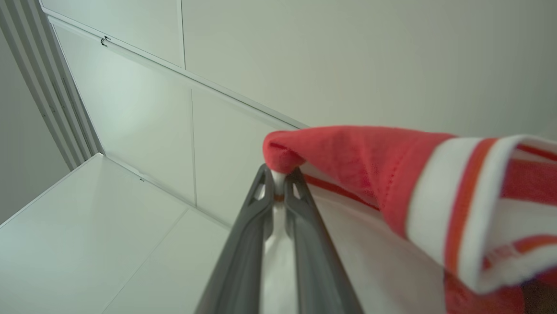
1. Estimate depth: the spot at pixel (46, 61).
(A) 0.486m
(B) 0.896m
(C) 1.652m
(C) 1.652m
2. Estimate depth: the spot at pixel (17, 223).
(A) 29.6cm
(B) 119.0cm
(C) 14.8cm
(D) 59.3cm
(B) 119.0cm
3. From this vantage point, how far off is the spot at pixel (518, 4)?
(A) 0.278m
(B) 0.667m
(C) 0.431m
(C) 0.431m
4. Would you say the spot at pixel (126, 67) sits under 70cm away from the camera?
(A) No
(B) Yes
(A) No
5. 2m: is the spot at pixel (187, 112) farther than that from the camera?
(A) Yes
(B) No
(B) No
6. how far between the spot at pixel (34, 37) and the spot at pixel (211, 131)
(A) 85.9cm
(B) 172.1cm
(B) 172.1cm
